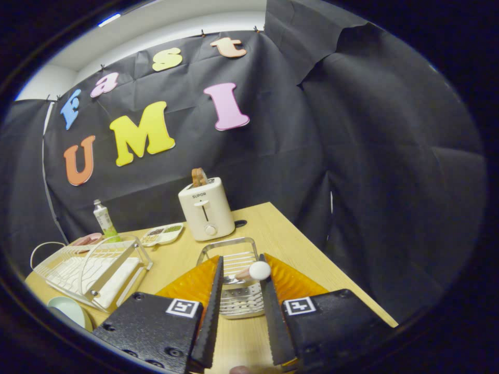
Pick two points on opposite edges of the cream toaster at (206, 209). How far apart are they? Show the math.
Physical span ~ 12.4 cm
Edges: (184, 217), (228, 202)
Apparent span = sqrt((228 - 184)**2 + (217 - 202)**2) = 46 px
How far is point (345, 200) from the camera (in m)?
0.691
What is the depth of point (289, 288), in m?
0.085
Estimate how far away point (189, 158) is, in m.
0.710
